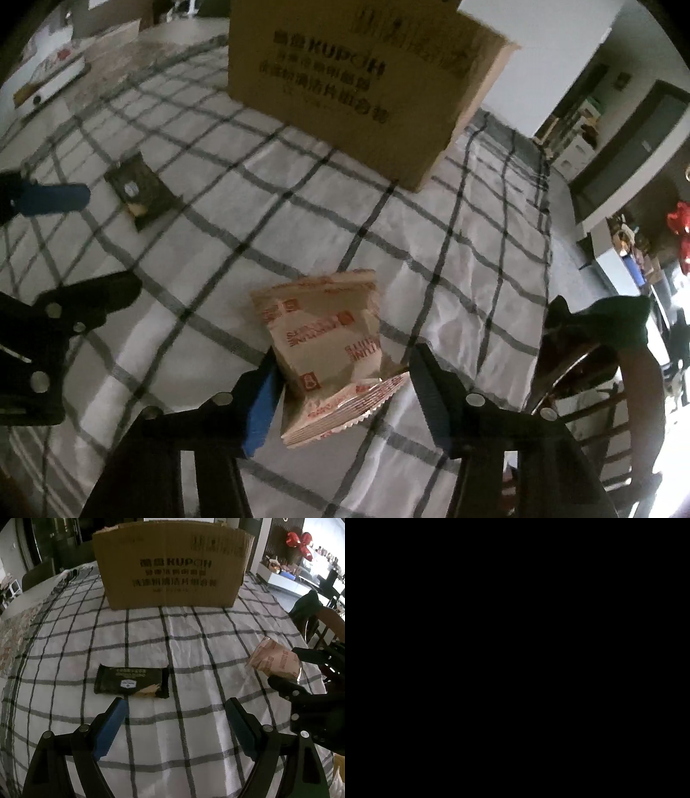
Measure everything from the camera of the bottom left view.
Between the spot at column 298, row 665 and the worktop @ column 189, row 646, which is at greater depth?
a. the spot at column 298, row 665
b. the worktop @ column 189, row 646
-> b
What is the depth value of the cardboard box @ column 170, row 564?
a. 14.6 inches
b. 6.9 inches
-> b
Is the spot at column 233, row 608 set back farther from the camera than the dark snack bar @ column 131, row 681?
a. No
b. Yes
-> b
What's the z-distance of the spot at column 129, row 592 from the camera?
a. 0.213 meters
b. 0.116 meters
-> a
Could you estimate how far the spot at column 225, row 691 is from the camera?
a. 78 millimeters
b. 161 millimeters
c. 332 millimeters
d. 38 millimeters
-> b
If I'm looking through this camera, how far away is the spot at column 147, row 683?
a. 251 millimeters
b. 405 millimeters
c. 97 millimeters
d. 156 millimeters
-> d
